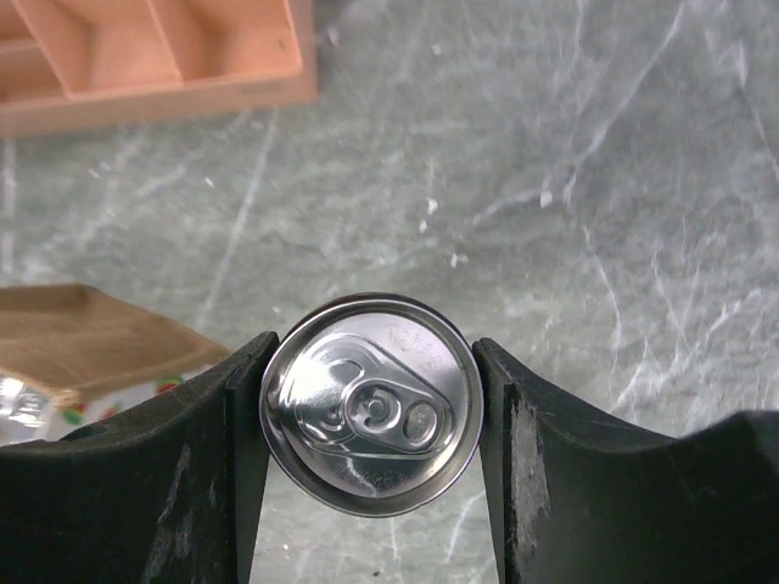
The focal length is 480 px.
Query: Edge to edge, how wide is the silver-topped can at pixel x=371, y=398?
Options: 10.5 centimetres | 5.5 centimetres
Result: 5.5 centimetres
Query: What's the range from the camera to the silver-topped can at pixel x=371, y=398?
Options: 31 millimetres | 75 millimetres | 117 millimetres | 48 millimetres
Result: 117 millimetres
